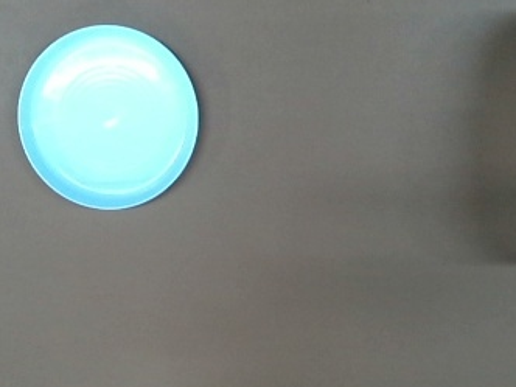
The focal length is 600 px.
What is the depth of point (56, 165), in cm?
63.1
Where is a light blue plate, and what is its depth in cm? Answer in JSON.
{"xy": [109, 122], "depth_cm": 62.1}
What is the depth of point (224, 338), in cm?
66.1
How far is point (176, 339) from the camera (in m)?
0.665
